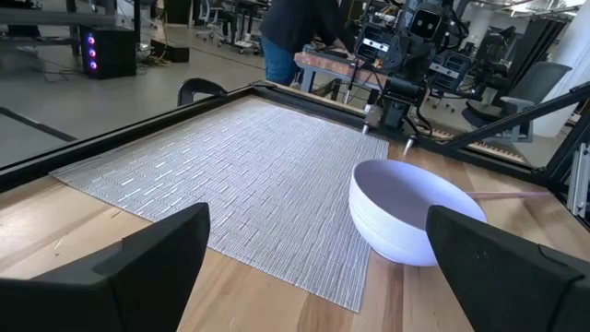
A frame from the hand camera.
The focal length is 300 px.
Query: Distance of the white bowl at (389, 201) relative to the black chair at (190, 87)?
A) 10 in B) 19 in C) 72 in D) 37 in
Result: B
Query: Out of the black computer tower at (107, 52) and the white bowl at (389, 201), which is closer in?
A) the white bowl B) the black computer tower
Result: A
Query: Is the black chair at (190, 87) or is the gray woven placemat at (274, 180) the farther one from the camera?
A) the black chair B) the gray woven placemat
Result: A
